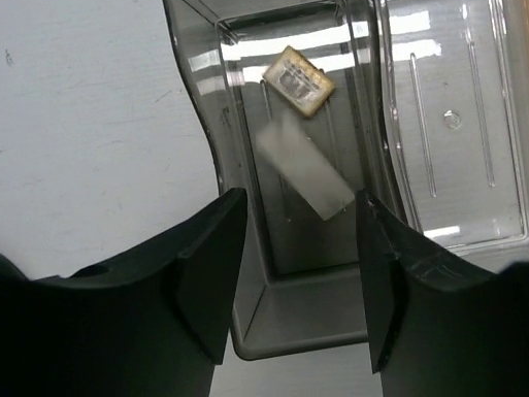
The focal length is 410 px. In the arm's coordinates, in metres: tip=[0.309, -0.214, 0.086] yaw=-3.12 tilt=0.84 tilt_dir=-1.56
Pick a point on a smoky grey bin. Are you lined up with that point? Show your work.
Smoky grey bin: pixel (199, 57)
Where the gripper would land if it went straight down: (303, 180)
Gap right in the picture ≈ -0.045 m
Gap up in the picture ≈ 0.057 m
Picture right, in the arm's axes = (cos(yaw), sin(yaw)) = (cos(-3.12), sin(-3.12)) = (-1.000, -0.022)
Picture up, in the arm's axes = (-sin(yaw), cos(yaw)) = (0.022, -1.000)
Move = gap right * picture right + gap up * picture up = -0.045 * (-1.000, -0.022) + 0.057 * (0.022, -1.000) = (0.046, -0.056) m
Target = tip + move = (0.309, -0.214) + (0.046, -0.056) = (0.355, -0.270) m
Distance to move = sqrt(0.046^2 + (-0.056)^2) = 0.072 m
Lined up (within 0.02 m)? 0.072 >= 0.02, so no
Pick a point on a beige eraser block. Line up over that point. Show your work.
Beige eraser block: pixel (299, 80)
Where the gripper would land if it went straight down: (303, 180)
Gap right in the picture ≈ -0.003 m
Gap up in the picture ≈ 0.051 m
Picture right, in the arm's axes = (cos(yaw), sin(yaw)) = (cos(-3.12), sin(-3.12)) = (-1.000, -0.022)
Picture up, in the arm's axes = (-sin(yaw), cos(yaw)) = (0.022, -1.000)
Move = gap right * picture right + gap up * picture up = -0.003 * (-1.000, -0.022) + 0.051 * (0.022, -1.000) = (0.004, -0.051) m
Target = tip + move = (0.309, -0.214) + (0.004, -0.051) = (0.313, -0.265) m
Distance to move = sqrt(0.004^2 + (-0.051)^2) = 0.051 m
Lined up to begin with (within 0.02 m)? 0.051 >= 0.02, so no
